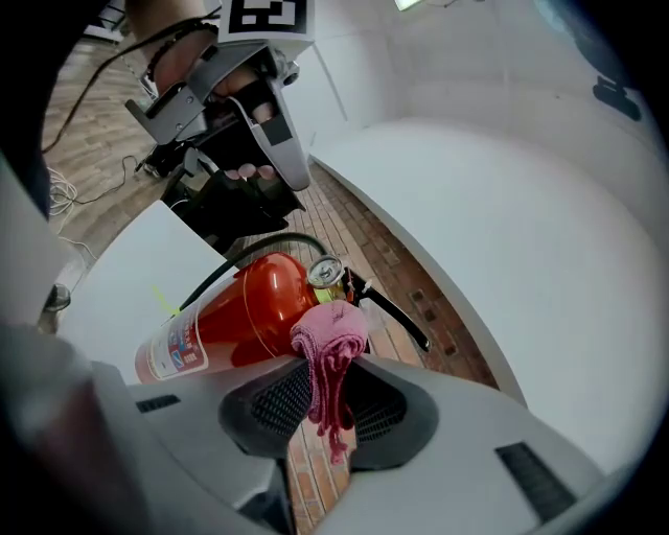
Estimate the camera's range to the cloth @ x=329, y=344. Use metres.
0.094 m or so.
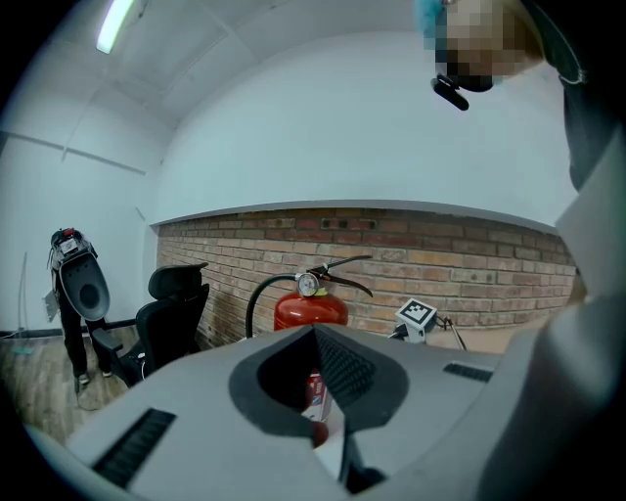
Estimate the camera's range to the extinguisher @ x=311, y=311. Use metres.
0.214 m or so.
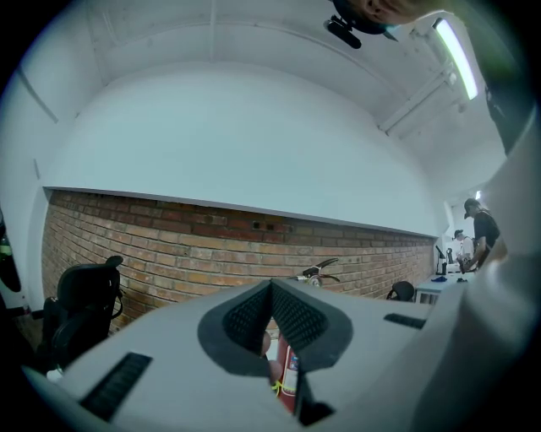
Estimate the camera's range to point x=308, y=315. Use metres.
0.063 m or so.
